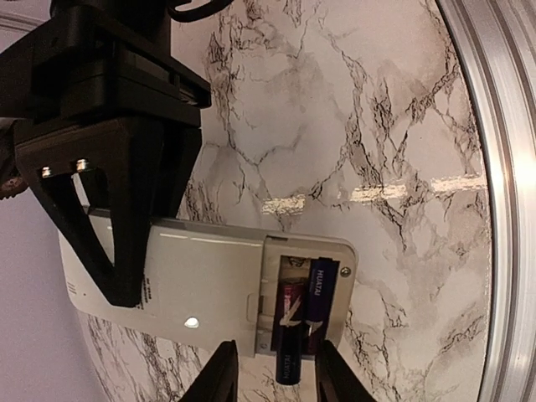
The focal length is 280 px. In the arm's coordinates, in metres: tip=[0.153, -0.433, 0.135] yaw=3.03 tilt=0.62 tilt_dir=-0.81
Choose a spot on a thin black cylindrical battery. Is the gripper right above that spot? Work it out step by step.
Thin black cylindrical battery: at (291, 291)
Spot straight below the gripper: (286, 344)
Offset right in the image ≈ 0.001 m
Offset up in the image ≈ 0.021 m
Image right, in the arm's axes = (cos(yaw), sin(yaw)) = (cos(3.03), sin(3.03)) = (-0.994, 0.111)
Image up, in the arm's axes = (-sin(yaw), cos(yaw)) = (-0.111, -0.994)
Move = offset right * image right + offset up * image up = 0.001 * (-0.994, 0.111) + 0.021 * (-0.111, -0.994) = (-0.003, -0.021) m
New position = tip + move = (0.153, -0.433) + (-0.003, -0.021) = (0.150, -0.454) m
Distance to move = sqrt((-0.003)^2 + (-0.021)^2) = 0.021 m
Lined up (within 0.02 m)? 0.021 >= 0.02, so no
